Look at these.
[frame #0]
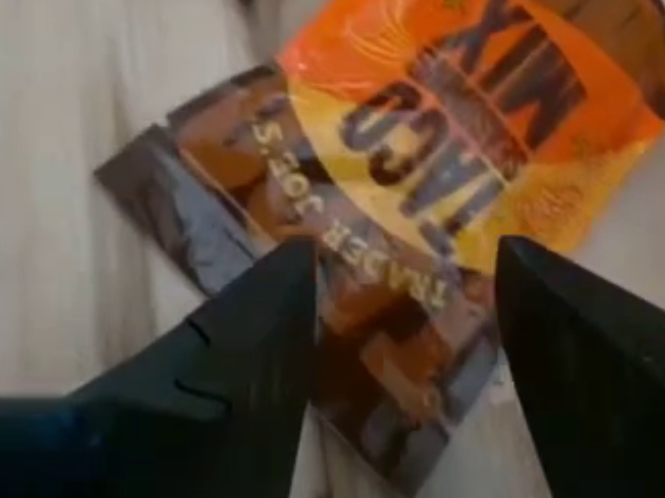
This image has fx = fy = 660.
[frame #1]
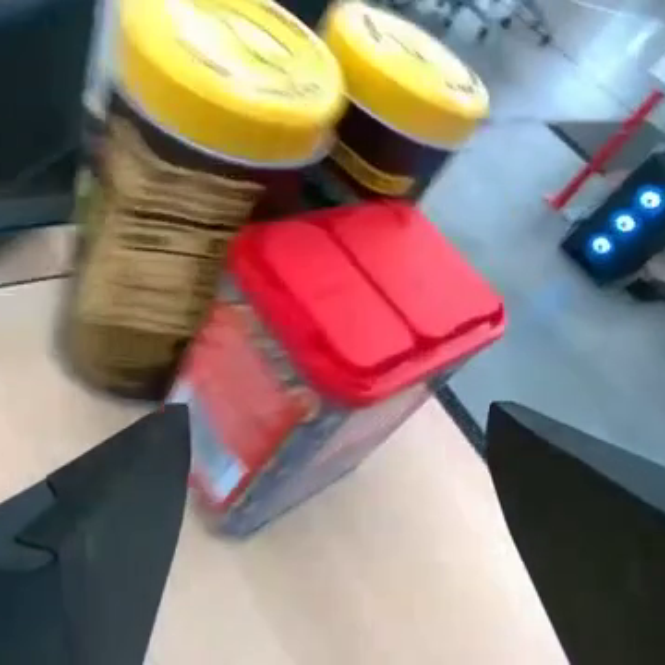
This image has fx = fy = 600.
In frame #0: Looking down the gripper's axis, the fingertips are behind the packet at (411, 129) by 1 inch.
